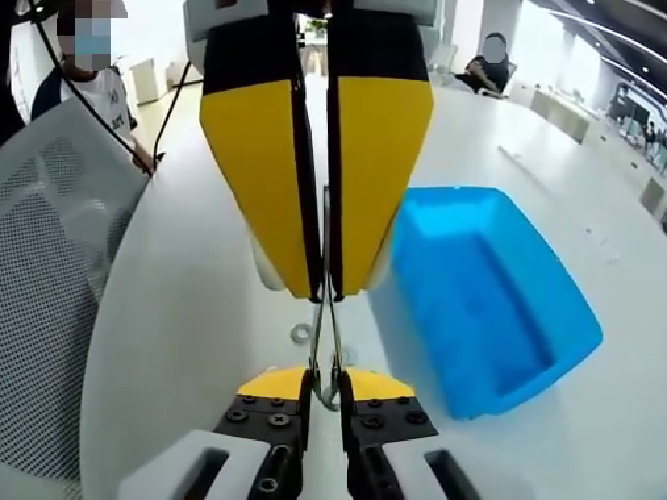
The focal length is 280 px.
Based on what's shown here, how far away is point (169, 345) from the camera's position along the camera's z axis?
16.0 centimetres

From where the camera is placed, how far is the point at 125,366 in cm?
14.2

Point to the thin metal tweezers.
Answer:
(324, 324)

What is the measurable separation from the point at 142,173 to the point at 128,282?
17.3 cm

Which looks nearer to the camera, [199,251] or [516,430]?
[516,430]

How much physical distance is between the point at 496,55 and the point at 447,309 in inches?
100.98

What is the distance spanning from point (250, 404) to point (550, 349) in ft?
0.716

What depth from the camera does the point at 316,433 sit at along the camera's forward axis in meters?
0.133

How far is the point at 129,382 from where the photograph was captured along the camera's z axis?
0.135 meters

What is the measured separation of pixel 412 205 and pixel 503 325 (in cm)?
12.1

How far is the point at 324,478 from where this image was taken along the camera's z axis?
11.4cm

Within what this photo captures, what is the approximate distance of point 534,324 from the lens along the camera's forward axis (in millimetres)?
180

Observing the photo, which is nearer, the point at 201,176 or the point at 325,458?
the point at 325,458

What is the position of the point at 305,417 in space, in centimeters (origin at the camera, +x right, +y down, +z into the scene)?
(-0.9, 5.7, 8.2)

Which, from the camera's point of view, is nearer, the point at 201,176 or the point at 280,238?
the point at 280,238

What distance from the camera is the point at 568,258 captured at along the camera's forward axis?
0.242 metres

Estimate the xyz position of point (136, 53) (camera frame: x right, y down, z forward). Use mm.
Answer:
(-2823, -2811, 2461)

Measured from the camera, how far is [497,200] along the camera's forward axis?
0.223 meters
